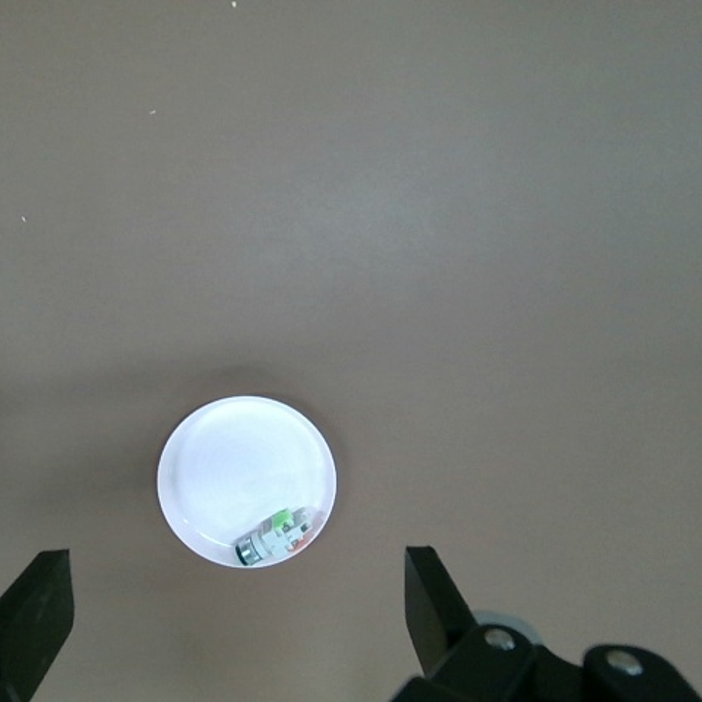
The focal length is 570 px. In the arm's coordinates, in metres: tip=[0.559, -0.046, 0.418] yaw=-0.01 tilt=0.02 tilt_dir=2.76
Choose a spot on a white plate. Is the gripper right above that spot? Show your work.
White plate: pixel (244, 459)
Spot straight below the gripper: (267, 366)
Offset right in the picture ≈ -0.025 m
Offset up in the picture ≈ -0.098 m
Picture right, in the arm's axes = (cos(yaw), sin(yaw)) = (cos(-0.01), sin(-0.01)) = (1.000, -0.010)
Picture up, in the arm's axes = (-sin(yaw), cos(yaw)) = (0.010, 1.000)
Move = offset right * picture right + offset up * picture up = -0.025 * (1.000, -0.010) + (-0.098) * (0.010, 1.000) = (-0.026, -0.098) m
New position = tip + move = (0.559, -0.046) + (-0.026, -0.098) = (0.533, -0.144) m
Length of the move = sqrt((-0.026)^2 + (-0.098)^2) = 0.101 m
Lined up (within 0.02 m)? 0.101 >= 0.02, so no
